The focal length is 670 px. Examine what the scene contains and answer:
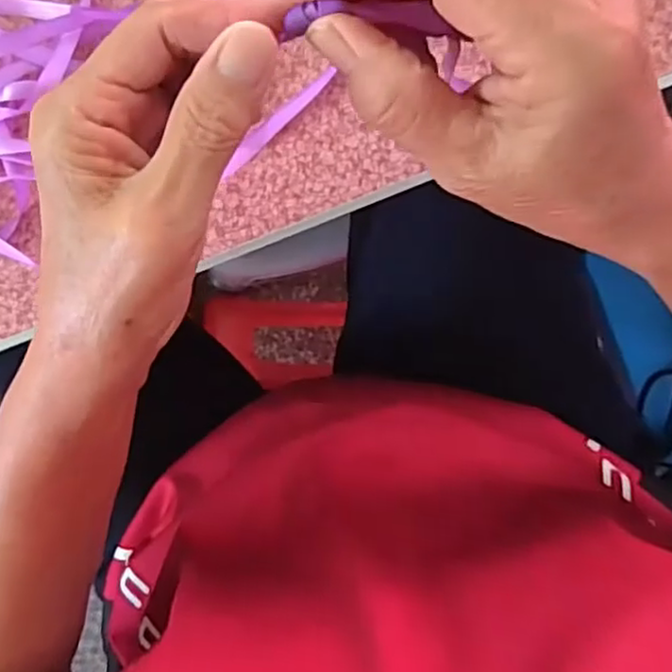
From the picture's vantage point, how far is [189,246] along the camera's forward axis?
0.614ft

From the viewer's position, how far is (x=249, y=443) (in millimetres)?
435

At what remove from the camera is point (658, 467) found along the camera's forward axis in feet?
2.318

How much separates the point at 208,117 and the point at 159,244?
3.9 centimetres

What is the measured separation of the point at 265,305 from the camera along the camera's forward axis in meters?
1.065

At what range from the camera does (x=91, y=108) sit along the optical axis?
0.574 ft

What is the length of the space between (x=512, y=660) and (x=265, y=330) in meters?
0.849

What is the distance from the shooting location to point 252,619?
0.280 m

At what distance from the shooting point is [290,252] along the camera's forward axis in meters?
0.873

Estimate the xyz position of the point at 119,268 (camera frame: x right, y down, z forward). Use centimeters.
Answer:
(-6.3, -1.9, 18.6)

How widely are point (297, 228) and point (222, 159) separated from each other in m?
0.155

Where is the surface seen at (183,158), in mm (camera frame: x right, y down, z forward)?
(-43, -50, 178)

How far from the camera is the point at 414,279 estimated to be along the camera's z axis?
509mm

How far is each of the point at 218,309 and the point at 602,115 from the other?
899mm

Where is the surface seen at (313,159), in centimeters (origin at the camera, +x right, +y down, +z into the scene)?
(-1.2, -9.0, 33.4)

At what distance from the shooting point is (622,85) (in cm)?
18.0
